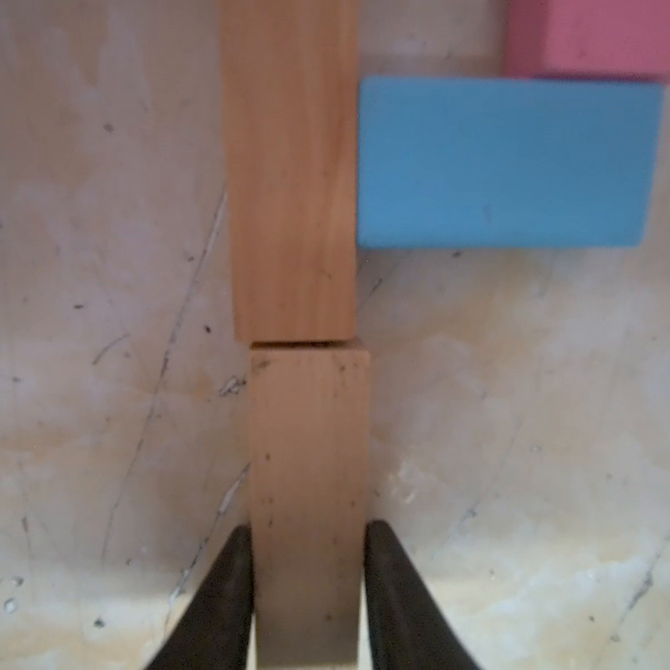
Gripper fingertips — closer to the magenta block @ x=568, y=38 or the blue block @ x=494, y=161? blue block
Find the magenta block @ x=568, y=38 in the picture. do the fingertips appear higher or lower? lower
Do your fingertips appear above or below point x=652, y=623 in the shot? above
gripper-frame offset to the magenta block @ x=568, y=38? 4.6 cm to the right, 10.1 cm up and 1.9 cm forward
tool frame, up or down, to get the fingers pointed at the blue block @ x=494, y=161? up
